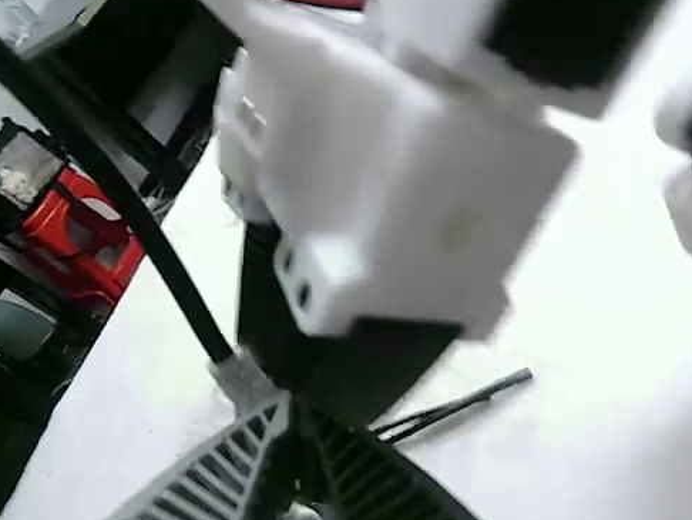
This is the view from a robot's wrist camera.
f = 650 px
[request] depth check: the spot at pixel [178, 29] beyond the spot at pixel [177, 406]? True or false?
[reply] true
[request] Give me the range from the camera to the spot at pixel [302, 197]. (in centimeters)
[reply] 12.5cm
[request] The spot at pixel [583, 211] farther than the spot at pixel [266, 517] by, in centimeters?
[reply] 23.4cm
[request] dist the spot at pixel [178, 29] to the spot at pixel [173, 56], in centimeters?
[reply] 9.1cm
[request] Can you tell how far the spot at pixel [173, 56] is from the camera, in centimeters?
[reply] 200.2cm
[request] I need the actual distance from the spot at pixel [266, 517] to the spot at pixel [335, 409], not the on-screen one. (in centimeters)
[reply] 4.4cm
[request] Along the viewing direction, how far away is the spot at pixel [335, 409], in centimeters?
[reply] 13.8cm
